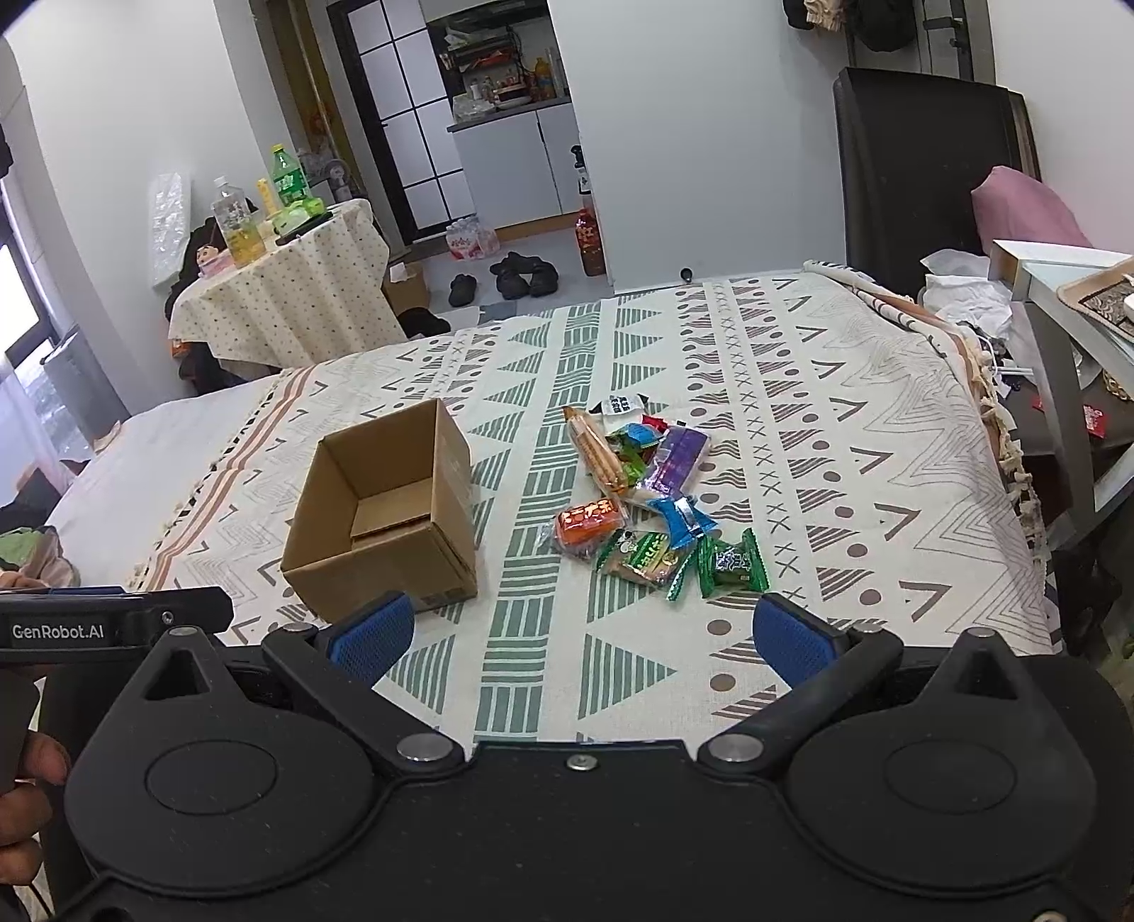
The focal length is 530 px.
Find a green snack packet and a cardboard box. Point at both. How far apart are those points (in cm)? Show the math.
Green snack packet: pixel (722, 564), depth ≈ 38.3 cm
Cardboard box: pixel (380, 520), depth ≈ 54.5 cm
Difference in the image plane ≈ 32.5 cm
Depth difference = 54.5 - 38.3 = 16.2 cm
Distance = √(difference in the image plane² + depth difference²) = √(32.5² + 16.2²) = 36.3 cm
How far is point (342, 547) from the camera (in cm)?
50.8
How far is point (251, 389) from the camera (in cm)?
97.6
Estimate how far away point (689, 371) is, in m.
0.639
